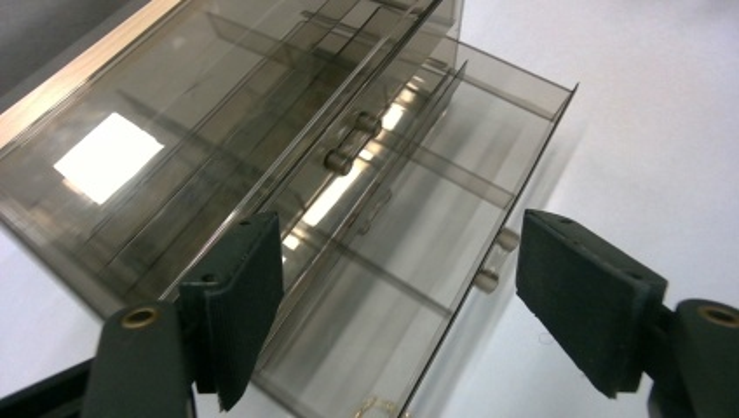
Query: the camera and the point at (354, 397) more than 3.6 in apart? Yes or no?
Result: yes
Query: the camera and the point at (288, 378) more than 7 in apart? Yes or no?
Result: yes
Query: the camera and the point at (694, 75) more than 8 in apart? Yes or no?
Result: yes
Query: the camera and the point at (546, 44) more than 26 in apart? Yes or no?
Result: no
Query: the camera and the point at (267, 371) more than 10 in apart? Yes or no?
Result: no
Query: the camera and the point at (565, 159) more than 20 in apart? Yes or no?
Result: no
